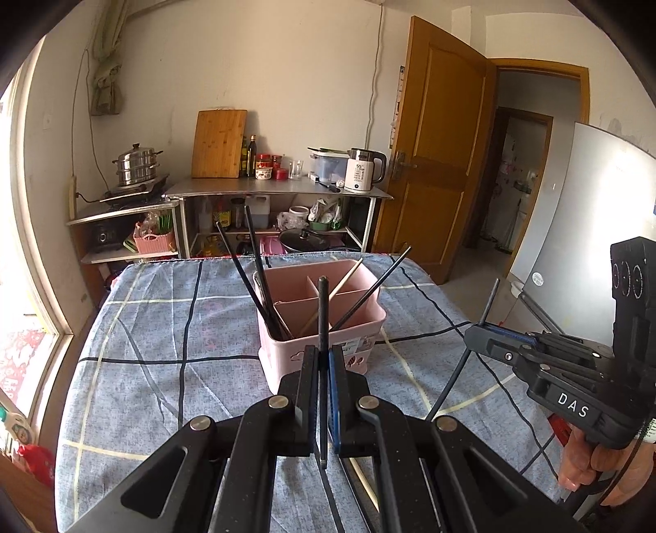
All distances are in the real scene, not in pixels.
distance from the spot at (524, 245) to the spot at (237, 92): 118.0 in
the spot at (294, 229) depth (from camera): 58.7 in
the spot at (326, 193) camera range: 47.0 in
